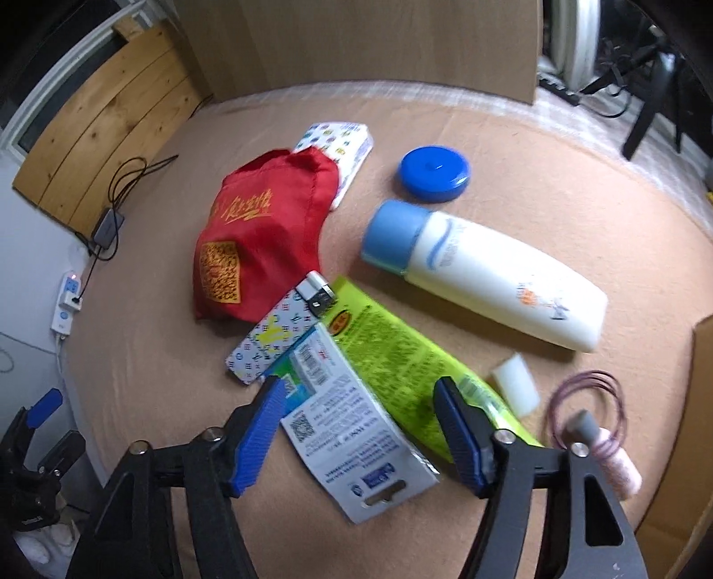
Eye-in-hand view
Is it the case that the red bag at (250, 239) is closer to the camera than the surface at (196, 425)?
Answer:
Yes.
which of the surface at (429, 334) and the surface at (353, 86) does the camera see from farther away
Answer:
surface at (353, 86)
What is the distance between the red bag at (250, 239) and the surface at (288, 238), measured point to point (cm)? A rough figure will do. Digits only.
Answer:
2
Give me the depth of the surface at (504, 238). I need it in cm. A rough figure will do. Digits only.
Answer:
13
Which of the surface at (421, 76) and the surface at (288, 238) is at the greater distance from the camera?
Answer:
surface at (421, 76)
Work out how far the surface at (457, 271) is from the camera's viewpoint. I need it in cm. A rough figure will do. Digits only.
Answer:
13
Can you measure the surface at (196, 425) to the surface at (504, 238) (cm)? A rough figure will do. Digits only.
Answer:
24
